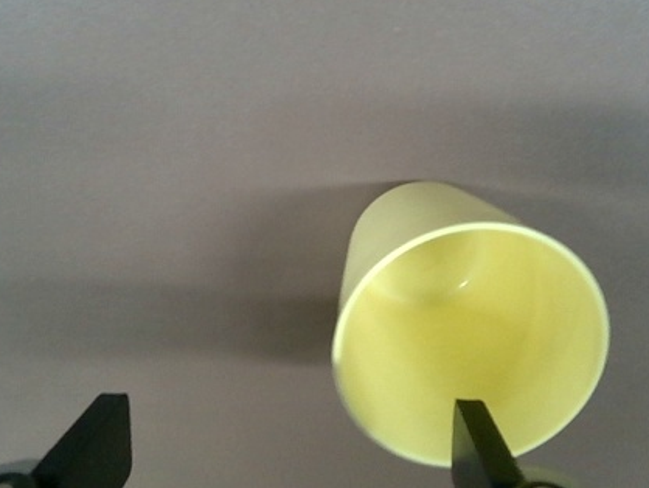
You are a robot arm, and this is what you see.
Give the along-axis distance from the fingertip plane to the yellow cup. (in centimeters)

7.2 centimetres

how far left or right do the fingers have to go to be in line with the yellow cup
(in centimeters)

right by 6.3 centimetres

Should the gripper go up or down in the onboard camera view so it's aimed squarely at the yellow cup?

up

